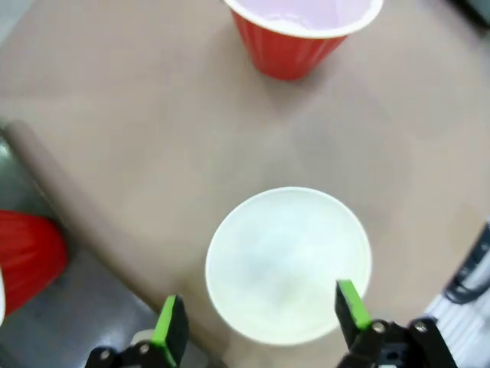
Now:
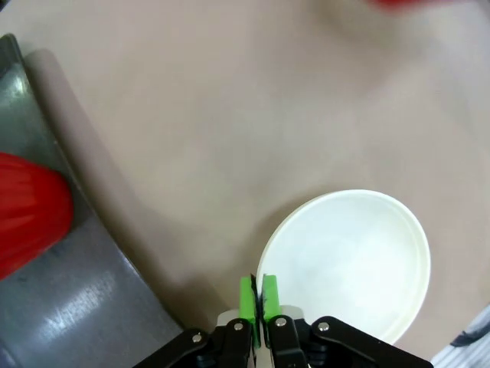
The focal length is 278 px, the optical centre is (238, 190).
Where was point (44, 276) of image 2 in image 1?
[54, 306]
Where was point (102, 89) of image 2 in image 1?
[69, 144]
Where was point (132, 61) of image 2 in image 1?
[87, 116]
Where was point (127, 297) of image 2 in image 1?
[123, 308]
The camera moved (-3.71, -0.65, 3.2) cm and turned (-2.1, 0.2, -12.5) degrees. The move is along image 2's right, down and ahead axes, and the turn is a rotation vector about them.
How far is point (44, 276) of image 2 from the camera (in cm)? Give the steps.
Same point in image 1: (54, 306)
Lens distortion: too large to triangulate
Depth ~ 16.6 cm
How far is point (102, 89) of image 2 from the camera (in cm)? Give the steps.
Same point in image 1: (69, 144)
Lens distortion: too large to triangulate
Depth ~ 16.9 cm
